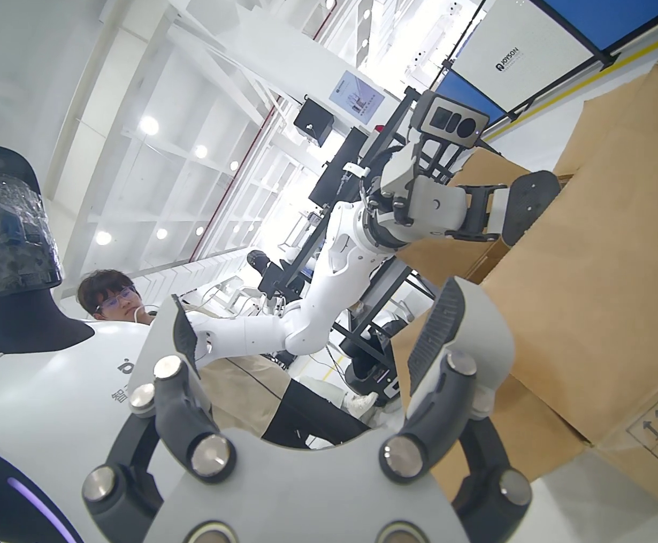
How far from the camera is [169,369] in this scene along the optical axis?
0.253 feet

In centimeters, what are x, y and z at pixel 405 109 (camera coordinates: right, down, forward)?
(24.6, -51.9, 81.7)

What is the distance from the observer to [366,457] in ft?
0.203

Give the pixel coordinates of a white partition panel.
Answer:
(525,45)

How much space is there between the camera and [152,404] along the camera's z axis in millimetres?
75

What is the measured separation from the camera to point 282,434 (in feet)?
3.287

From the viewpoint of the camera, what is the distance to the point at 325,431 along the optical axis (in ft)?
3.484

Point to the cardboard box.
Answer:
(573, 306)

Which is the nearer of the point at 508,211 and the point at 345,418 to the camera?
the point at 508,211

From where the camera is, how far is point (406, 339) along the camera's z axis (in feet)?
1.426

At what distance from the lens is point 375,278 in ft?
3.948

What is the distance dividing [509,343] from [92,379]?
0.416 m

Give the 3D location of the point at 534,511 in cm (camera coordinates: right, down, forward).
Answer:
(24.0, 27.9, 28.3)

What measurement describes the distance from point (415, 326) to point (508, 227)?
0.857 feet

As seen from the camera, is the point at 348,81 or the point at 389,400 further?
the point at 348,81

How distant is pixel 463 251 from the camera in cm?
44.2

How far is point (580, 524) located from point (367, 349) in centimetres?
72.7

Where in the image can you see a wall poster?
(359, 95)

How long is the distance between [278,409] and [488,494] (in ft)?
3.595

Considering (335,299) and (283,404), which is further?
(283,404)
